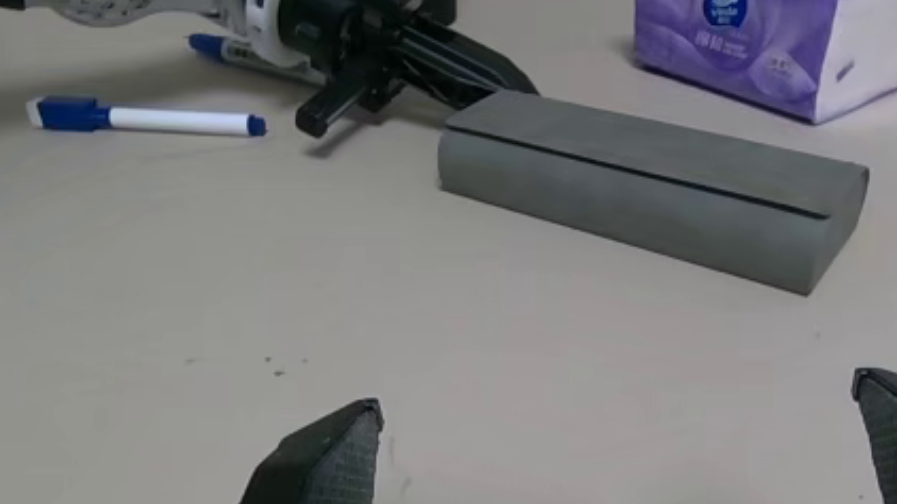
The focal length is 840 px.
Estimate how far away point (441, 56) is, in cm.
36.3
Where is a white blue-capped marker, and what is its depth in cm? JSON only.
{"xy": [52, 113], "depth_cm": 37.9}
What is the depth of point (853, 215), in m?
0.296
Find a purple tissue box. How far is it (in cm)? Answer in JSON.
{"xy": [779, 18], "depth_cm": 38.6}
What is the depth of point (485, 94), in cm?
36.4
